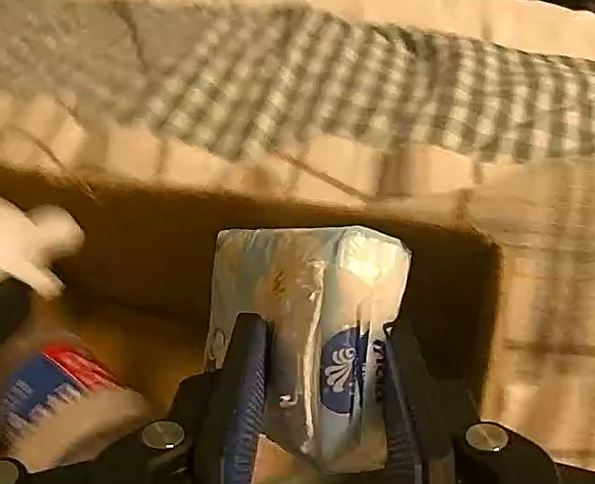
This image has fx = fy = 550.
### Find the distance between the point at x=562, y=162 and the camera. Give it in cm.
It's roughly 23 centimetres from the lens.

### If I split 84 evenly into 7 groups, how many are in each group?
12 in each

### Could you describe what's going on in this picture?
A gripper with two dark jaws is holding a shiny plastic-wrapped pack over or inside a cardboard box. Blurry items, including something with a red and blue label, are at the left, and checked fabric lies around the box.

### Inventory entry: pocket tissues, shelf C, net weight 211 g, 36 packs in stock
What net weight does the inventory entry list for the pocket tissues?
The entry lists a net weight of 211 g.

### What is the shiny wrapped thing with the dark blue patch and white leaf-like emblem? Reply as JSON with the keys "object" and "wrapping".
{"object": "pack, probably of tissues", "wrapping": "shiny plastic"}

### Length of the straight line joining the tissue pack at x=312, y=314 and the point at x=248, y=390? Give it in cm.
Close to 2 centimetres.

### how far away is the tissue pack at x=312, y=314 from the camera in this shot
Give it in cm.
The camera is 11 centimetres from the tissue pack at x=312, y=314.

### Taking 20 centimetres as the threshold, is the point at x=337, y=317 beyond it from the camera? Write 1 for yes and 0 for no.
0

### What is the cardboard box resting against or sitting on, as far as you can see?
The cardboard box is on or beside checked cloth.

